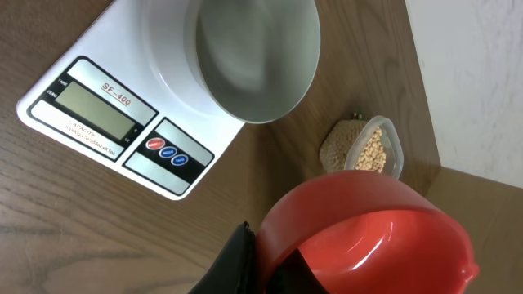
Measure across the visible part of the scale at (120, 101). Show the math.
Actual span ≈ 15.0 cm
Edge pixels: (81, 35), (221, 155)
Apparent span = √((221 - 81)² + (155 - 35)²) = 184 px
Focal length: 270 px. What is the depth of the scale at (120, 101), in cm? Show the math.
Distance from the camera = focal length × actual span / apparent span = 270 × 15.0 / 184 = 22.0 cm
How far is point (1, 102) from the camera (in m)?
0.178
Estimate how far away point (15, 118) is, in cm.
18.4
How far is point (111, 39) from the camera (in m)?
0.187
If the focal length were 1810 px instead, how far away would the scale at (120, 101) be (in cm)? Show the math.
Distance from the camera = focal length × actual span / apparent span = 1810 × 15.0 / 184 = 147.6 cm
